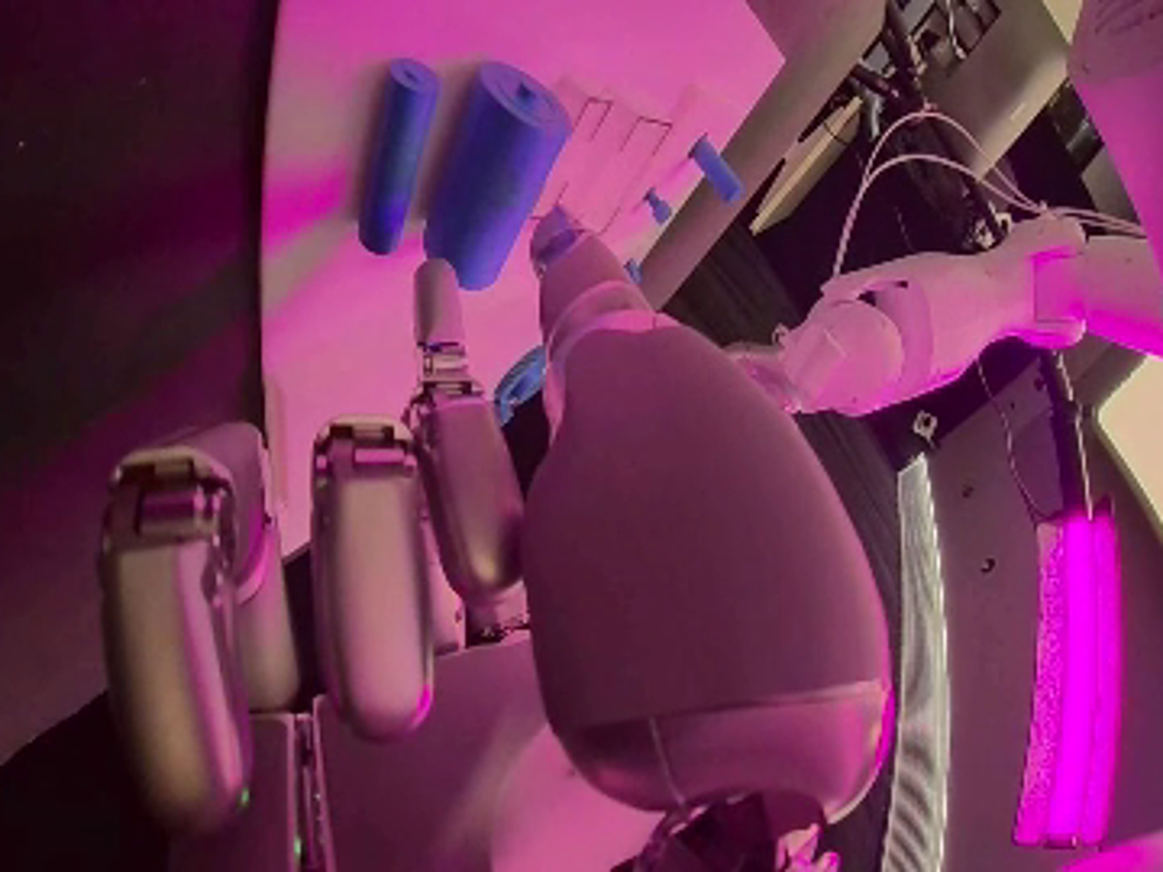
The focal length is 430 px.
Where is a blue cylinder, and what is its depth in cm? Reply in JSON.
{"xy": [512, 130], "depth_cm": 11.5}
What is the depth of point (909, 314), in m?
0.323
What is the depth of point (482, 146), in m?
0.121
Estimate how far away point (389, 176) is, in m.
0.112
